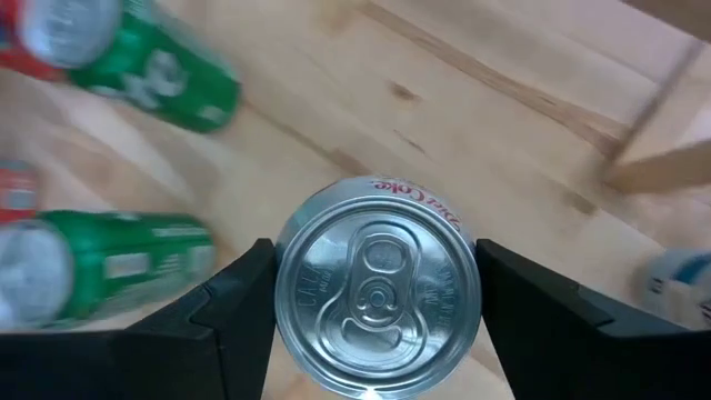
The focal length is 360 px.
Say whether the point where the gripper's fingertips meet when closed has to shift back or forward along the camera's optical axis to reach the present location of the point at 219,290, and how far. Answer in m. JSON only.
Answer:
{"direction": "back", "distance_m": 0.037}

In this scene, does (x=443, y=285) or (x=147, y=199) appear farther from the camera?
(x=147, y=199)

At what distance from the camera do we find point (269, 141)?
0.944ft

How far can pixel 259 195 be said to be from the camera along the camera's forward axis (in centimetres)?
28.6

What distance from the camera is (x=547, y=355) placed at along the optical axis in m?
0.071

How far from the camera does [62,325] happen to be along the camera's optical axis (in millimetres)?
182

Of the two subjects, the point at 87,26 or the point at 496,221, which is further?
the point at 496,221

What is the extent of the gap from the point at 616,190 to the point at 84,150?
1.402ft

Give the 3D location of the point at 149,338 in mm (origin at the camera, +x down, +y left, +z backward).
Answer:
(17, 25, -43)

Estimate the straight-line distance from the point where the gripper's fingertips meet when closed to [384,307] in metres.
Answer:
0.017

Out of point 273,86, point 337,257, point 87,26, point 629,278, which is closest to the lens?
point 337,257

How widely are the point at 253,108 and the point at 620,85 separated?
265 millimetres

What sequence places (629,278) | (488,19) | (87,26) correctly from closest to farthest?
1. (87,26)
2. (629,278)
3. (488,19)

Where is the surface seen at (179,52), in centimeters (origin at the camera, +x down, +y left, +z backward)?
(-8.6, 10.4, -21.4)

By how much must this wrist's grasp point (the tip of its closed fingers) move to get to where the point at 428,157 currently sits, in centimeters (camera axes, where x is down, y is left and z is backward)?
(-4.7, -4.4, -15.3)

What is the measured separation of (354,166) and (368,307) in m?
0.184

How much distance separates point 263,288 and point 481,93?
0.750 feet

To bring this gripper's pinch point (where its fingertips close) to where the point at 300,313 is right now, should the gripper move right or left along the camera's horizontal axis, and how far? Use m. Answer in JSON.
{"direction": "left", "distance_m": 0.024}

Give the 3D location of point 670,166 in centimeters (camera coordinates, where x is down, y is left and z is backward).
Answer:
(-1.5, -15.6, -17.5)

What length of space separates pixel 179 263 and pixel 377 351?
0.189 m

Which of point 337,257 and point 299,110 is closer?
point 337,257

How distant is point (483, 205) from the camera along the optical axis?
0.252 m

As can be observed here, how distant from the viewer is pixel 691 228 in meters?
0.225

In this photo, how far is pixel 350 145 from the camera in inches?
10.79

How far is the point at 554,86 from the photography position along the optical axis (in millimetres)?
247

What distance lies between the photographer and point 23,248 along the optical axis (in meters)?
0.177

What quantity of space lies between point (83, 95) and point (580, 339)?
41.0 centimetres
